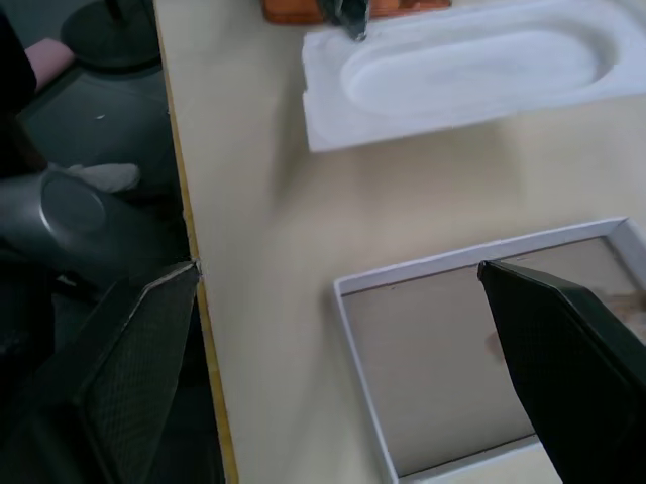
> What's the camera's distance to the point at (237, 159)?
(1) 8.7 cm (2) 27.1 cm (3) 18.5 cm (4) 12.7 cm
2
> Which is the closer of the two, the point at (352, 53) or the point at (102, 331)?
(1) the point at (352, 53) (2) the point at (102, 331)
2
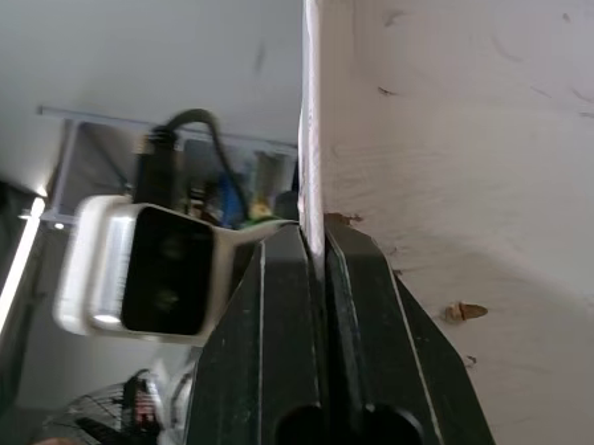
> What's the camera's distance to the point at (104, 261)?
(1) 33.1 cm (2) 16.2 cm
2
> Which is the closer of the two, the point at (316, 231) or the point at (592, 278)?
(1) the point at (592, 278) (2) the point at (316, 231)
2
